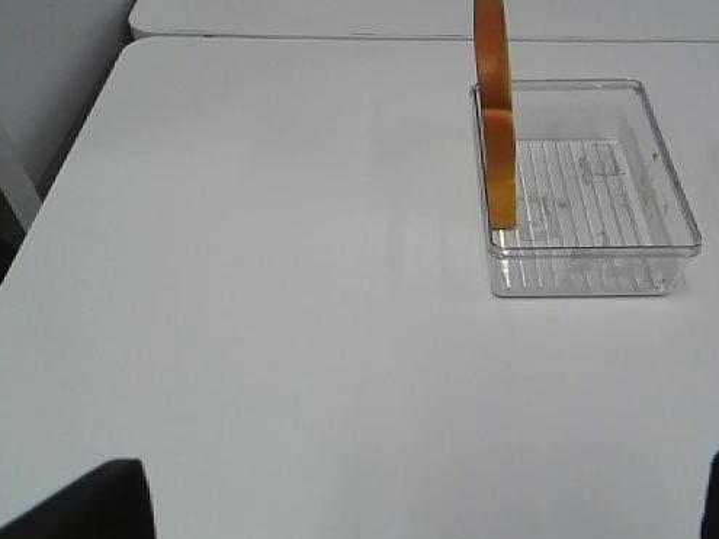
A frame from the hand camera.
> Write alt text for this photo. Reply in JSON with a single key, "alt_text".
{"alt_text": "A clear plastic tray on a white surface, with a thin orange-brown object standing upright at its left side."}
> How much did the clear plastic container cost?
Can't tell from the photo.
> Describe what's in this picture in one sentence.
A mostly bare white surface holds a see-through rectangular tray with a thin orange-brown piece upright along its left edge, and dark gripper tips show at the bottom corners.
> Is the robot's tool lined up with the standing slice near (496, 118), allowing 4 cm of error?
No.
